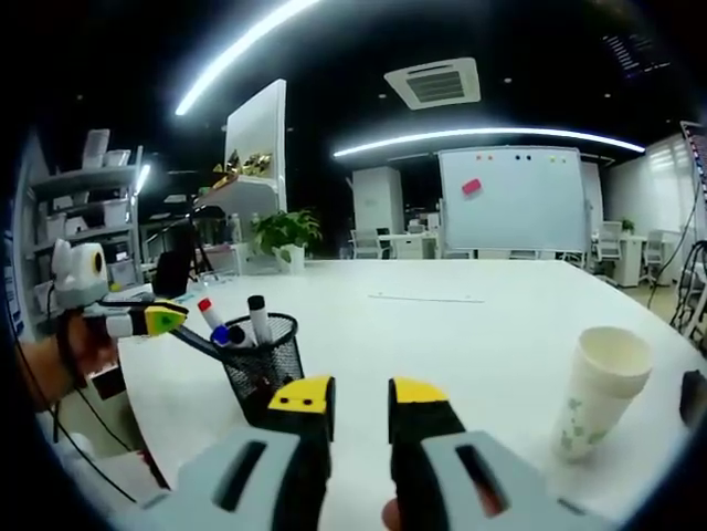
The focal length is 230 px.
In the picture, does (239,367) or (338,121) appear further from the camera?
(338,121)

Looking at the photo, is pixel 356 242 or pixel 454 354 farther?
pixel 356 242

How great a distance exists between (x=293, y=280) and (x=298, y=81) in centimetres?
256.0

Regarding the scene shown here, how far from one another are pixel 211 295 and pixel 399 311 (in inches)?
26.97

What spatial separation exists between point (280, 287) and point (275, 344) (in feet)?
2.215

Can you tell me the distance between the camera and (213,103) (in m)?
1.973

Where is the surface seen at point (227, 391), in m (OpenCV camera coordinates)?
(-0.174, 0.159, 0.228)

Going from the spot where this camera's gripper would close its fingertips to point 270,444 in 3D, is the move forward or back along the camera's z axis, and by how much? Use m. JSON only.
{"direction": "back", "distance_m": 0.078}

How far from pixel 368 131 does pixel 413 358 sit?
4175 millimetres

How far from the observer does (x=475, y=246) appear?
1217 millimetres

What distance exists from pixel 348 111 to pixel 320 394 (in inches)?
145.13

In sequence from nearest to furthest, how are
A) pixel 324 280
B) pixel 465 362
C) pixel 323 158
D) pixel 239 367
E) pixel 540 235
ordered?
1. pixel 239 367
2. pixel 465 362
3. pixel 324 280
4. pixel 540 235
5. pixel 323 158

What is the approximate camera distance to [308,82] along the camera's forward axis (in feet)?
6.881

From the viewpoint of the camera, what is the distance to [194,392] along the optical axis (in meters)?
0.211

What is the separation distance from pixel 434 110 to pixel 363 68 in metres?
1.481

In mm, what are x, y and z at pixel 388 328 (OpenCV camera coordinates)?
(45, 112, 411)

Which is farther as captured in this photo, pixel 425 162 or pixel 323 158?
pixel 425 162

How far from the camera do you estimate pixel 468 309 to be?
0.454m

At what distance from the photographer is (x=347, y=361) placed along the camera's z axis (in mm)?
308

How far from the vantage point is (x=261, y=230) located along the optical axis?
106.1cm

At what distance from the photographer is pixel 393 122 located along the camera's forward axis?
3.327 meters

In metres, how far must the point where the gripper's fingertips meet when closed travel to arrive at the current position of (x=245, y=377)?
0.123

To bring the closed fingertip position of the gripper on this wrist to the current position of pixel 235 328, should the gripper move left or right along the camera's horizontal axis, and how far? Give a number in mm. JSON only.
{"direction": "left", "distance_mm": 110}

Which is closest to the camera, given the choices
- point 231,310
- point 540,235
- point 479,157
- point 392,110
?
point 231,310

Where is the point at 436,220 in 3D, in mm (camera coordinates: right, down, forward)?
(1823, -1122, 5509)

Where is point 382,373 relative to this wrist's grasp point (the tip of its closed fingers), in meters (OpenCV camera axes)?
(0.013, 0.081, 0.145)

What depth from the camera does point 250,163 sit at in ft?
3.813
